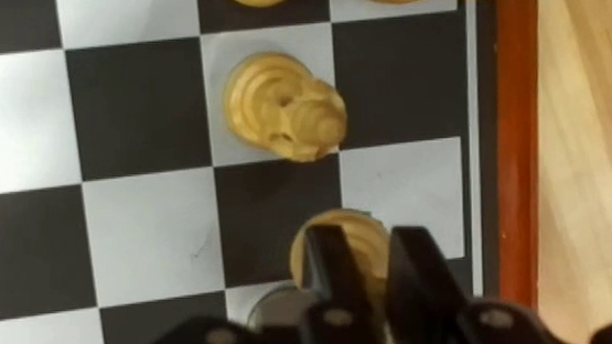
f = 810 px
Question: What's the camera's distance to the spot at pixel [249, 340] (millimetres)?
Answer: 118 millimetres

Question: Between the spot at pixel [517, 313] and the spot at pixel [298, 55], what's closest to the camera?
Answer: the spot at pixel [517, 313]

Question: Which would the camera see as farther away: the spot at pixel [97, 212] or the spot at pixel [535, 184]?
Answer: the spot at pixel [535, 184]

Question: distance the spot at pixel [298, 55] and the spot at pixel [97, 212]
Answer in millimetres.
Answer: 78 millimetres

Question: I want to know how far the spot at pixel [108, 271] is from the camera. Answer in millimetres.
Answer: 246 millimetres

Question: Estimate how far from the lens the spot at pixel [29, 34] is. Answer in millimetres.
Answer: 227 millimetres

